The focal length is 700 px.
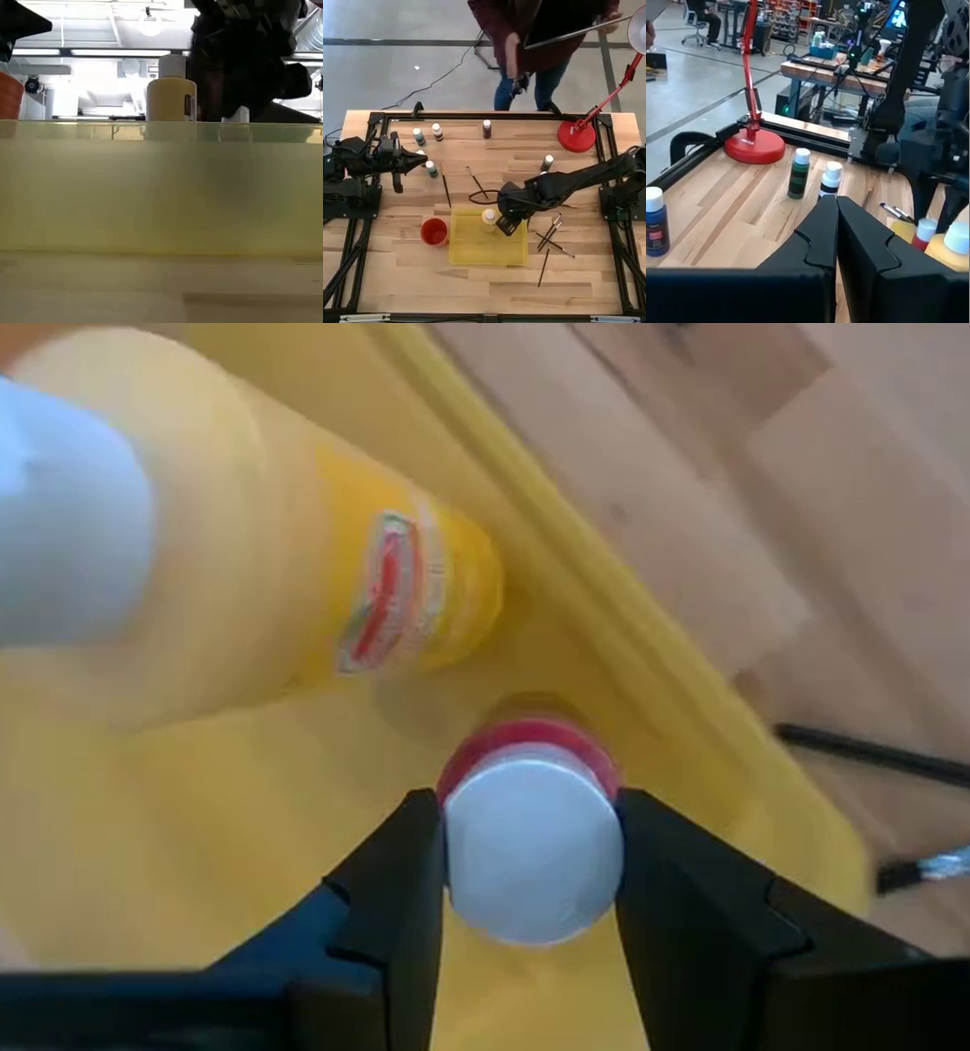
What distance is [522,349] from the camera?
8.23 inches

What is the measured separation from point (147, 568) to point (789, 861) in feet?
0.624

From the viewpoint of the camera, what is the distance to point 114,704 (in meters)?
0.088

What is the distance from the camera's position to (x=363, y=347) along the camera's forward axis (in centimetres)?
22.0

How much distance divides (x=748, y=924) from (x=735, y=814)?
15.2 centimetres

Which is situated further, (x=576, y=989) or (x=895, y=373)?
(x=576, y=989)

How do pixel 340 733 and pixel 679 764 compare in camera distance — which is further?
pixel 340 733

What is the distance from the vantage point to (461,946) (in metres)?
0.229

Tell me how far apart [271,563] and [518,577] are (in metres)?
0.136

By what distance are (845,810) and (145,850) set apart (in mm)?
235

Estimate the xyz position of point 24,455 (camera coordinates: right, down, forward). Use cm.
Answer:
(-4.1, -2.0, 6.0)

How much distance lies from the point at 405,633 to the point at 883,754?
14.1cm

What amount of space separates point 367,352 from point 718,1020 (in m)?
0.214

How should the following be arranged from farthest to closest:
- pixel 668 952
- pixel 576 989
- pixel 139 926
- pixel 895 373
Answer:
pixel 139 926 > pixel 576 989 > pixel 895 373 > pixel 668 952

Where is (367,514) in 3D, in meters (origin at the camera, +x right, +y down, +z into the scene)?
(-0.018, -0.027, 0.108)

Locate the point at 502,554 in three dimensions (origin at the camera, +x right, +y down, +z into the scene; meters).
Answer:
(0.005, -0.040, 0.215)

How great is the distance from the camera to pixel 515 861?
97mm

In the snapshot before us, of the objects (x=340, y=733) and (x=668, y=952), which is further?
(x=340, y=733)

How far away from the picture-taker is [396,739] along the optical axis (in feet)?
0.748

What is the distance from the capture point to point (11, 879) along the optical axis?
0.270 metres

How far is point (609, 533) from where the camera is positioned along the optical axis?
0.682 feet

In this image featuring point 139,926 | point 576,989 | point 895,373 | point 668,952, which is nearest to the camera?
point 668,952

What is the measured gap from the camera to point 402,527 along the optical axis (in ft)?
0.403
